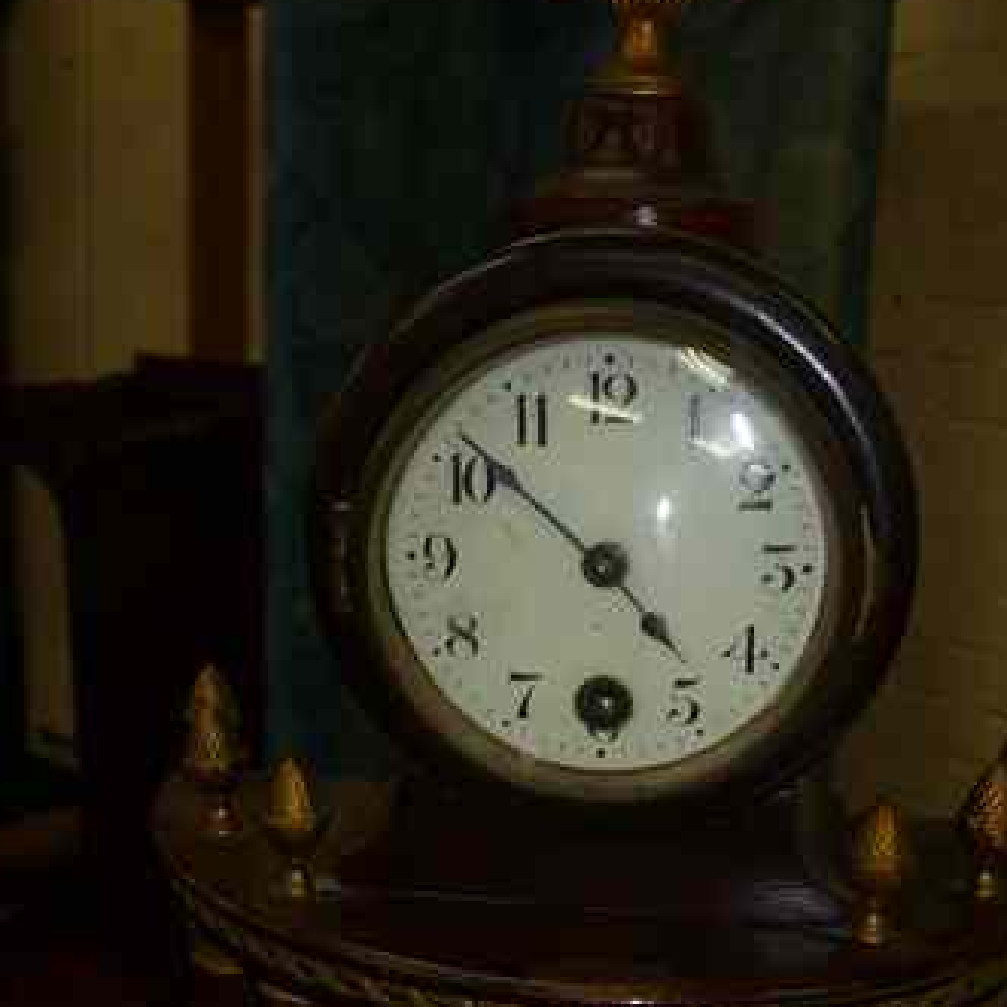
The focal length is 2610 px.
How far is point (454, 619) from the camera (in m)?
0.539
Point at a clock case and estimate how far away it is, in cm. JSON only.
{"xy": [698, 819], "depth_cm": 53.9}
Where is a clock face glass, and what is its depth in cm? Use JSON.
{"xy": [606, 552], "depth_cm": 53.3}
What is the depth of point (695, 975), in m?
0.497
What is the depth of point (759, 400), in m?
0.518
